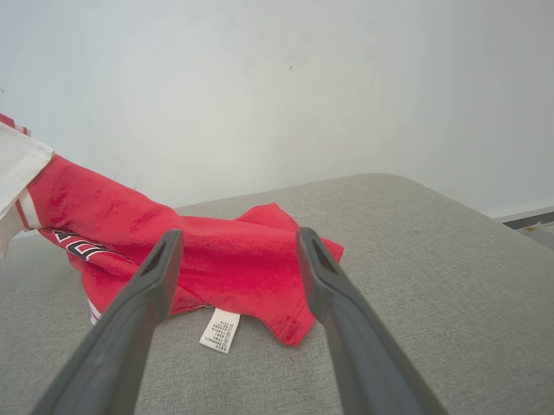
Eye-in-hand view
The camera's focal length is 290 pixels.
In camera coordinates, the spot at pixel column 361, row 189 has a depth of 47.9 cm.
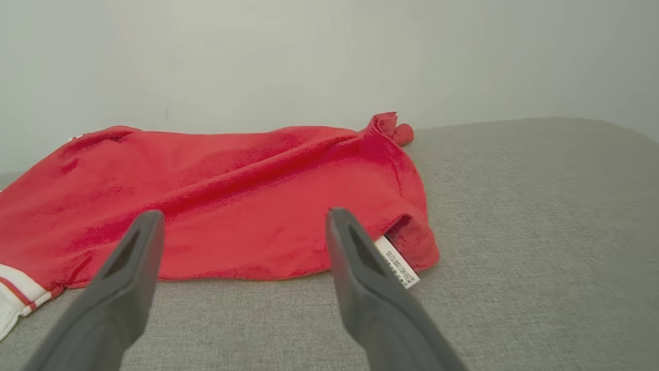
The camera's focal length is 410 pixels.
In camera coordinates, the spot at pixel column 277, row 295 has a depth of 23.6 cm.
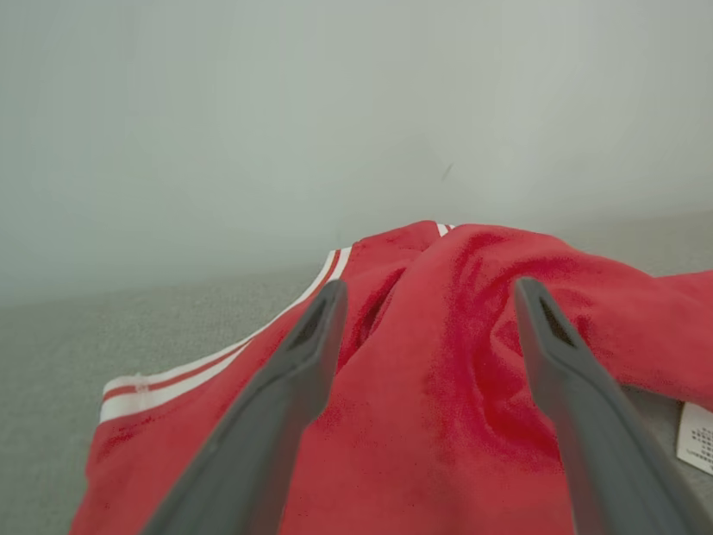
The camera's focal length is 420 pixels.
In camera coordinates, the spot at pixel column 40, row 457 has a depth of 17.5 cm.
